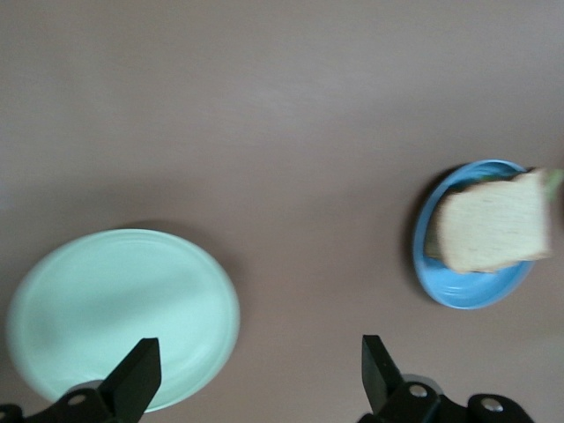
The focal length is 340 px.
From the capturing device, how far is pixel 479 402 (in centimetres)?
9.7

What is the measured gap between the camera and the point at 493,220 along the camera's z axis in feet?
1.339

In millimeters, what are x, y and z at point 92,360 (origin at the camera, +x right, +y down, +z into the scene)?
(-198, 150, 348)

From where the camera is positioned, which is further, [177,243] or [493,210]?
[493,210]

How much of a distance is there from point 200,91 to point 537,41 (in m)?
0.423

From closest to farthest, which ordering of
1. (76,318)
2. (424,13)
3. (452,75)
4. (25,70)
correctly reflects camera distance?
(25,70) → (76,318) → (424,13) → (452,75)

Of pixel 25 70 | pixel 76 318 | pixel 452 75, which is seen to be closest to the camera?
pixel 25 70

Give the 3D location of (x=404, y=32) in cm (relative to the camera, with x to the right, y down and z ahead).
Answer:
(13.3, -20.4, 37.7)

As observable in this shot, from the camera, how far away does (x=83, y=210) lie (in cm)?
32.3

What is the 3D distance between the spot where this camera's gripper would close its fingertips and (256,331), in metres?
0.249

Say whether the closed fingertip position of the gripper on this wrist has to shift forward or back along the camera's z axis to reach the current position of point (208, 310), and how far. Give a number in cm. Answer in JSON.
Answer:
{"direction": "forward", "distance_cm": 20.2}

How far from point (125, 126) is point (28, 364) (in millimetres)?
239

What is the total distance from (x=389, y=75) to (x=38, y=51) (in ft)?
1.119

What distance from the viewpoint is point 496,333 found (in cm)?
51.4

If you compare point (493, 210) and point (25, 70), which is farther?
point (493, 210)

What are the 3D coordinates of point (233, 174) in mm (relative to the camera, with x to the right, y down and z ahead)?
(-53, -43, 356)

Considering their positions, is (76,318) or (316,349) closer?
(76,318)

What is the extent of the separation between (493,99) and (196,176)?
37.8cm

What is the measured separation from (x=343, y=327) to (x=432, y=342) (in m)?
0.147

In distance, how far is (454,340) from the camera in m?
0.493

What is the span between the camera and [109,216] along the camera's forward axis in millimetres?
331

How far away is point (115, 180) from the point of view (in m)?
0.326

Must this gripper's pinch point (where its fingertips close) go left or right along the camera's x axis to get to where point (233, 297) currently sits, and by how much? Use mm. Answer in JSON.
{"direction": "left", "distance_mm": 44}

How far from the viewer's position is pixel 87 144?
31.3 cm

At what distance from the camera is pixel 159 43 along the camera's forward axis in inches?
12.32

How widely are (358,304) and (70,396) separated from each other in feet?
1.216

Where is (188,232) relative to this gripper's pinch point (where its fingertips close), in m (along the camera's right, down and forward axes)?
(-0.090, -0.045, 0.191)
